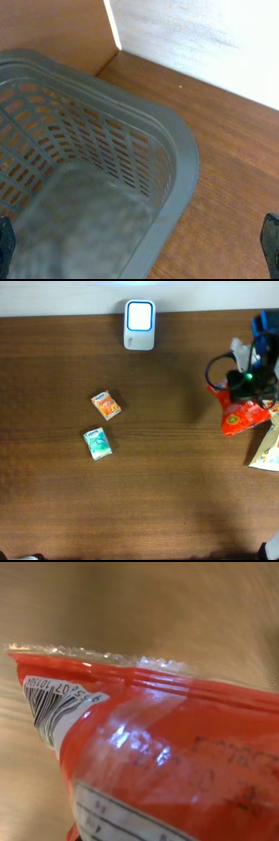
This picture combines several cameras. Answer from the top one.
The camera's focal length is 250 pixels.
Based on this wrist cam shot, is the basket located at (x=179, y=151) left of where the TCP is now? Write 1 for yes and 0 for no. 0
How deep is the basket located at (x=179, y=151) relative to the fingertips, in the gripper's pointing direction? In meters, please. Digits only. 0.118
